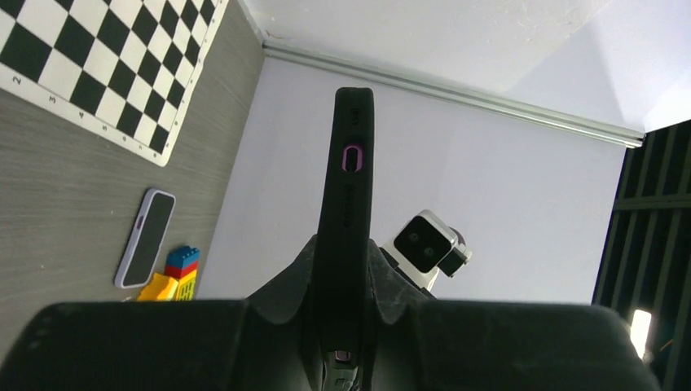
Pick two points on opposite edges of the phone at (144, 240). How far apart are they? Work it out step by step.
Real span ≈ 15.3 cm
Edge pixels: (129, 287), (162, 190)
Span in the image = √((162 − 129)² + (287 − 190)²) = 102 px
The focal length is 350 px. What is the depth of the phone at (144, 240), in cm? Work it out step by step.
Depth = focal length × real span / span in the image = 350 × 15.3 / 102 = 52.5 cm
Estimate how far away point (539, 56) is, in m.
0.63
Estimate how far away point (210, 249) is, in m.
0.86
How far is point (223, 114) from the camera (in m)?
0.71
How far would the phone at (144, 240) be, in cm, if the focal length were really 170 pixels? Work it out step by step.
Depth = focal length × real span / span in the image = 170 × 15.3 / 102 = 25.5 cm
